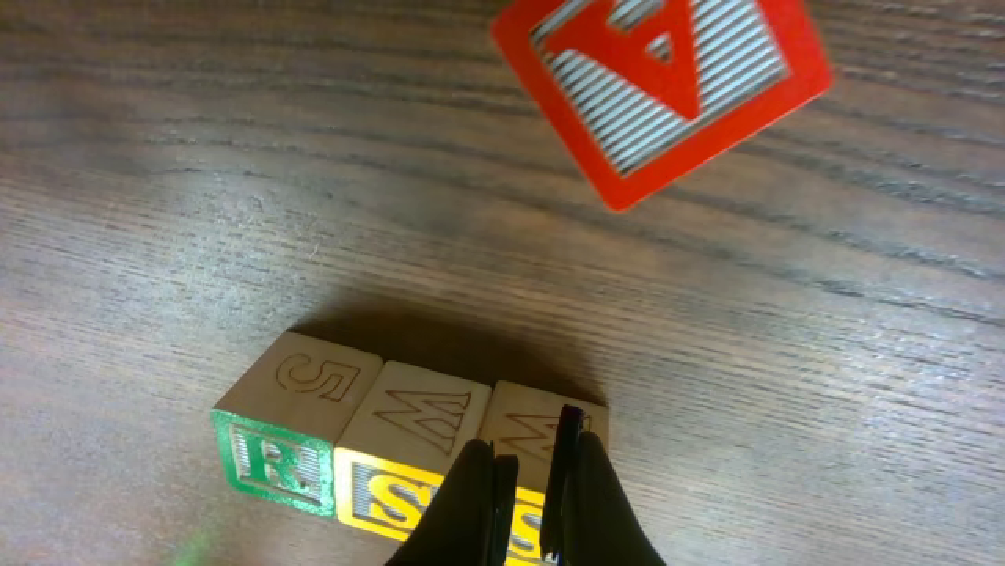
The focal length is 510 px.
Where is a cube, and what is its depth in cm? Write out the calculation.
Pixel: (285, 411)
Endpoints: (261, 496), (313, 339)
Size in the image = √((313 − 261)² + (496 − 339)²) = 165 px
True size ≈ 4.1 cm
Distance = focal length × true size ÷ size in the image = 510 × 4.1 ÷ 165 = 12.7 cm
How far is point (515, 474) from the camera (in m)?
0.10
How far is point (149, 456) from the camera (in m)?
0.19
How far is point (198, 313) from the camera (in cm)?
14.7
